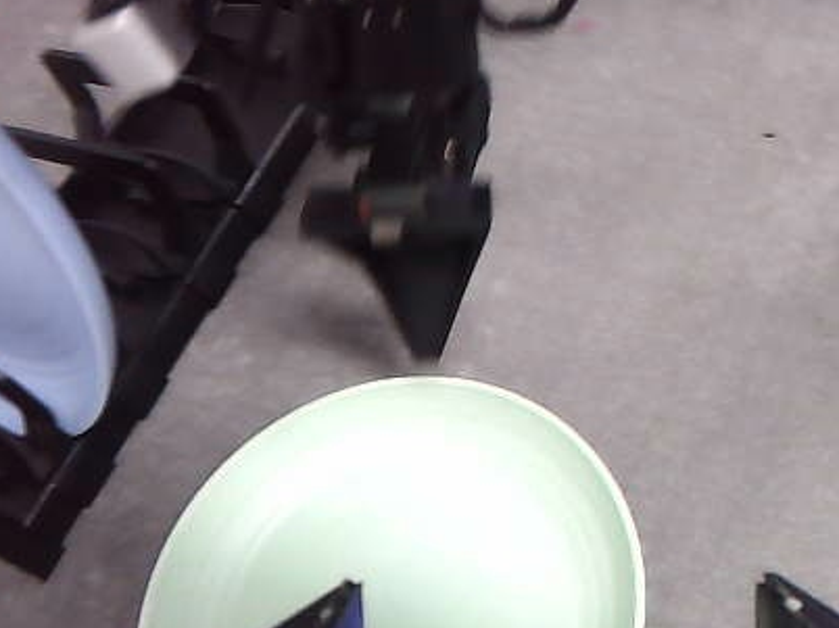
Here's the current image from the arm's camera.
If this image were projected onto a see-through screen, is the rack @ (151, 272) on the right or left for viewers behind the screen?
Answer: right
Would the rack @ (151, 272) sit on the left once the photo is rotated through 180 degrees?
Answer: no
